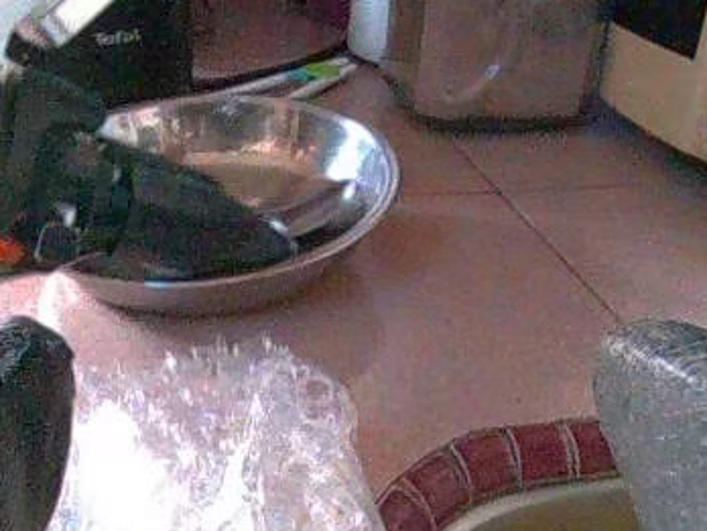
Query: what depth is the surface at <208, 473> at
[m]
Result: Around 0.189 m.
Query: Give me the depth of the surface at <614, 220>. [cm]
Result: Around 39.7 cm.
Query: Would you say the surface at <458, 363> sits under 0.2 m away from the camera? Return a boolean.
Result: False
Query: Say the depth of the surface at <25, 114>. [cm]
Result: Around 23.7 cm.
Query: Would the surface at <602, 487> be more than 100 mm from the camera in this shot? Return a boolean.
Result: True
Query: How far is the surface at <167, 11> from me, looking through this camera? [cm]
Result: Around 47.2 cm.
